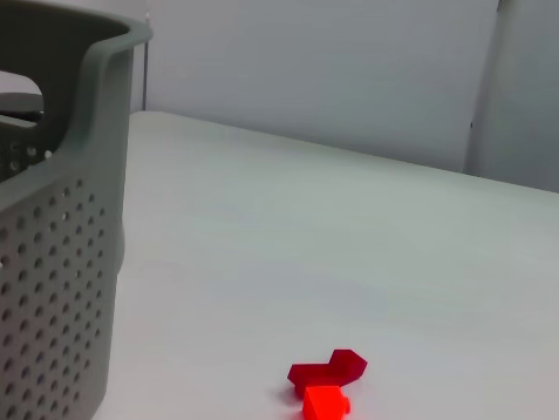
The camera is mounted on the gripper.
Compute the depth of the spot at (476, 194) in camera coordinates.

75 cm

Does the gap between the lens and the spot at (69, 42) exceed 70 cm?

Nope

Check whether the distance from the camera to the spot at (301, 168) is below 100 cm.

Yep

Give me the range from the camera to the spot at (13, 285).

25 cm

Quick check: how far is the spot at (69, 42) from the spot at (114, 76)?

8 cm

